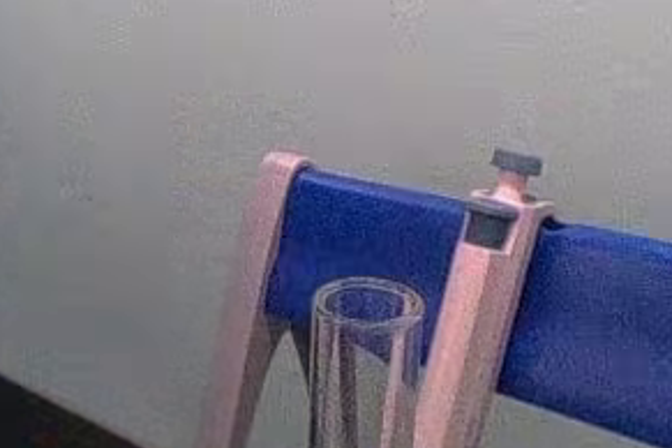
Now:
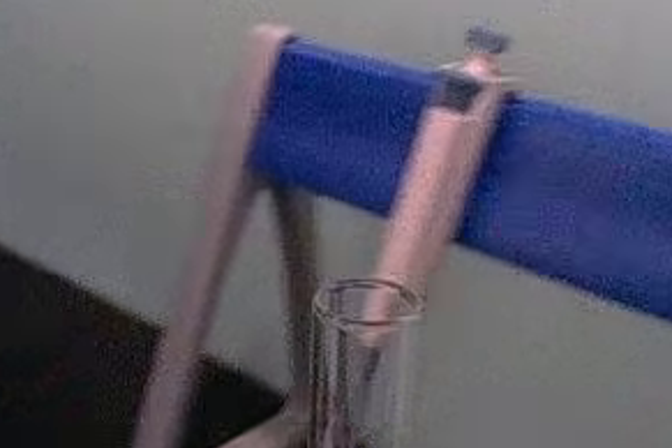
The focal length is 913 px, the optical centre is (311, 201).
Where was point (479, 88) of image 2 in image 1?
[512, 217]
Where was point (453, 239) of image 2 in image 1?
[497, 385]
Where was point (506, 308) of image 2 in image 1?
[563, 445]
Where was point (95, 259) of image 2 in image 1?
[119, 401]
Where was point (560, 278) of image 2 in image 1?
[623, 429]
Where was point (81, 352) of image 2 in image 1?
out of view
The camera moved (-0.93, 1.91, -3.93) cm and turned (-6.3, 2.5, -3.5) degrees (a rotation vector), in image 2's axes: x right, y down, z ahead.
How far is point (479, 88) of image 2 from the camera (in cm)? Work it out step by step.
Same point in image 1: (512, 217)
Lens distortion: small
Without the rotation = (512, 217) rotated by (6.3, -2.5, 3.5) degrees = (473, 128)
Parallax in y = 128 − 88 = 40 px
Pixels from centre = 128 − 201 = -73 px
Depth = (focal length × move down − pixels from centre × move ahead) ÷ parallax = (913 × 1.91 − (-73) × (-3.93)) ÷ 40 = (1743.83 − 286.89) ÷ 40 = 1456.94 ÷ 40 = 36.4 cm
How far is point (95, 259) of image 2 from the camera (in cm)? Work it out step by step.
Same point in image 1: (119, 401)
Lens distortion: small
Without the rotation = (119, 401) rotated by (6.3, -2.5, 3.5) degrees = (72, 286)
Parallax in y = 286 − 259 = 27 px
Pixels from centre = 286 − 201 = 85 px
Depth = (focal length × move down − pixels from centre × move ahead) ÷ parallax = (913 × 1.91 − 85 × (-3.93)) ÷ 27 = (1743.83 − (-334.05)) ÷ 27 = 2077.88 ÷ 27 = 77.0 cm
